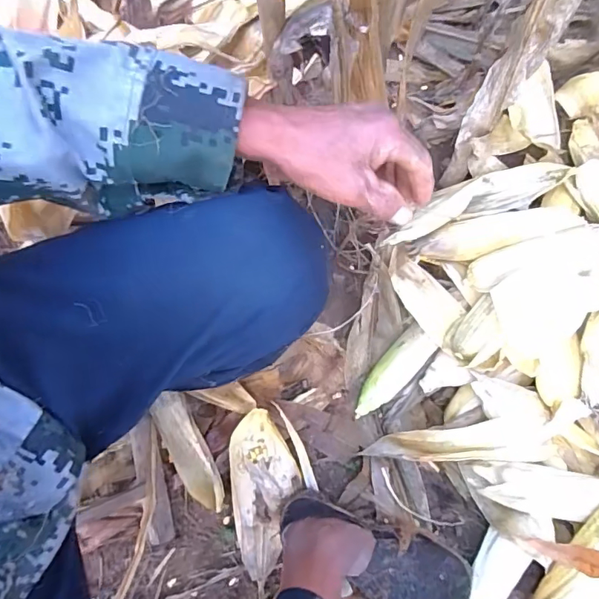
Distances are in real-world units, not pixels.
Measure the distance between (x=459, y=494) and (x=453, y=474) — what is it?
0.098 feet

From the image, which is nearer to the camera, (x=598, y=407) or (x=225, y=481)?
(x=598, y=407)

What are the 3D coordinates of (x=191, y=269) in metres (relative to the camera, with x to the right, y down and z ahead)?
(-0.072, -0.021, 0.324)

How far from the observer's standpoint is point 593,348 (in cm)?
62.3

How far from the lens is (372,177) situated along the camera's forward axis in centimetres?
35.3

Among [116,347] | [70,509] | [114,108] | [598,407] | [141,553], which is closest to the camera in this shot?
[114,108]

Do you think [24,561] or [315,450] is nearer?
[24,561]

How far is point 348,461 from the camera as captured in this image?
0.759 m

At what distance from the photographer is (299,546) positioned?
62.7 centimetres

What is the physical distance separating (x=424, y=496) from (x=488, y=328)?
11.24 inches

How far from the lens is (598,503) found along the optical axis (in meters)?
0.657

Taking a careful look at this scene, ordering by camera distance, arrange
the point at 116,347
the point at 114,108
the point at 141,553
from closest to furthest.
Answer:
1. the point at 114,108
2. the point at 116,347
3. the point at 141,553

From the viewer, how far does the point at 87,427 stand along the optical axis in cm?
42.3

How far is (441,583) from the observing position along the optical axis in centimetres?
64.9

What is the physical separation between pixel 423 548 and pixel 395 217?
1.633 feet

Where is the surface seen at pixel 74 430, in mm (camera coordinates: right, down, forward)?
(-186, 109, 415)

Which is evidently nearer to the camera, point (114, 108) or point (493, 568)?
point (114, 108)

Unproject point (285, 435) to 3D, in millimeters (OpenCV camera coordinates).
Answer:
(-20, 219, 777)

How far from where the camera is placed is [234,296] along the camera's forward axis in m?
0.327

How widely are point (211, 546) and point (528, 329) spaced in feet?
1.927

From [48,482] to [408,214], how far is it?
0.354 m

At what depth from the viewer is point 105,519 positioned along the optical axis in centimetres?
75.6

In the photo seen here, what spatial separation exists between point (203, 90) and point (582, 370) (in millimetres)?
630
